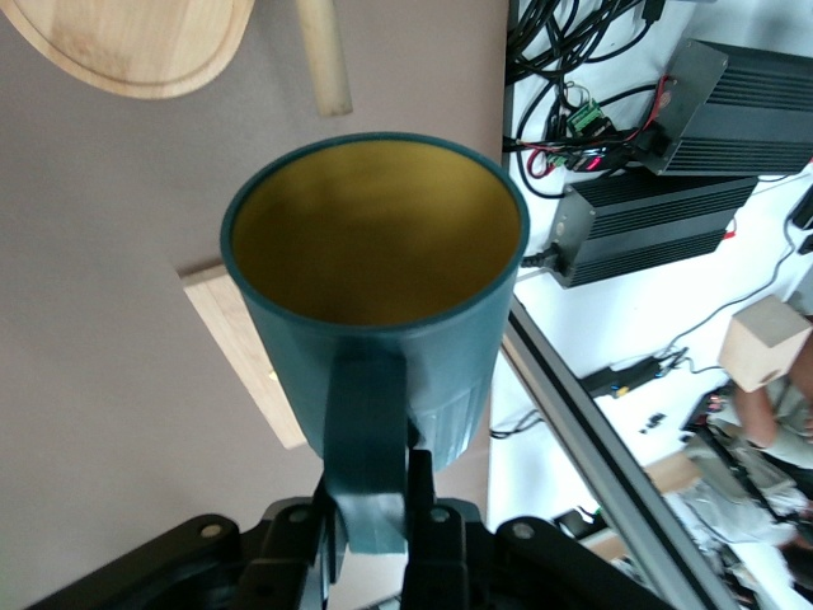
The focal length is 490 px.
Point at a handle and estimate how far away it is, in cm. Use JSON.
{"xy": [332, 95], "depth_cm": 21.4}
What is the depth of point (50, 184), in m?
0.35
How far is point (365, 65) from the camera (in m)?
0.38
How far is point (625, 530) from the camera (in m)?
0.40
